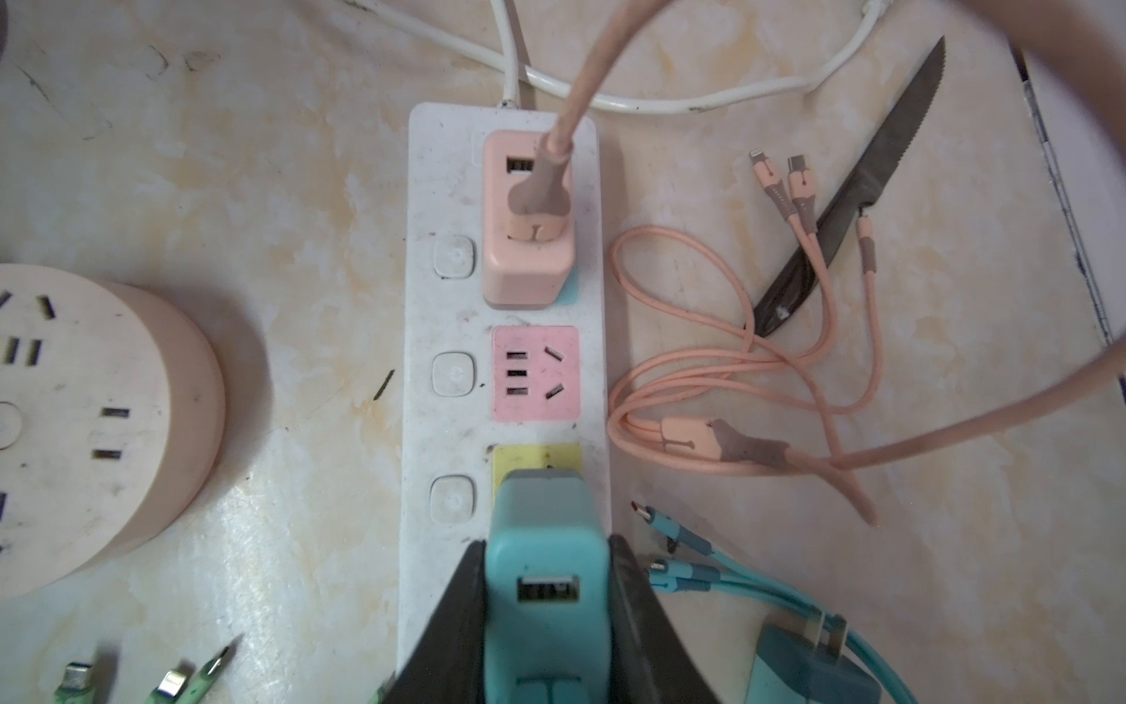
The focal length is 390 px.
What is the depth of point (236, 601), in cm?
15.4
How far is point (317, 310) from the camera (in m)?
0.171
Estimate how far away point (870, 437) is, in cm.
20.3
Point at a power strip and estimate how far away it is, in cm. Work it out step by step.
Location: (510, 365)
Edge pixels: (404, 385), (606, 390)
Size in pixels = sqrt((606 - 404)**2 + (390 - 385)**2) = 202 px
Actual size ~ 7.6 cm
Depth = focal length * actual size / size in pixels = 390 * 7.6 / 202 = 14.7 cm
